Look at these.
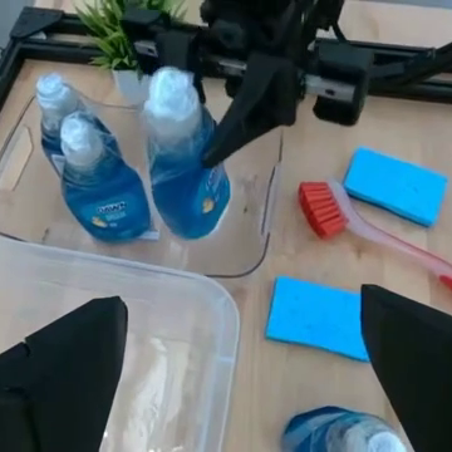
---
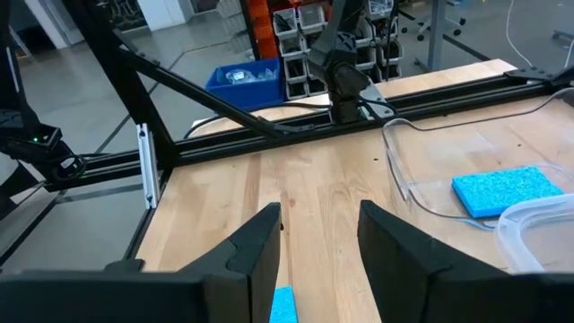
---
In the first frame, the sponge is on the right.
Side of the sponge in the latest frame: right.
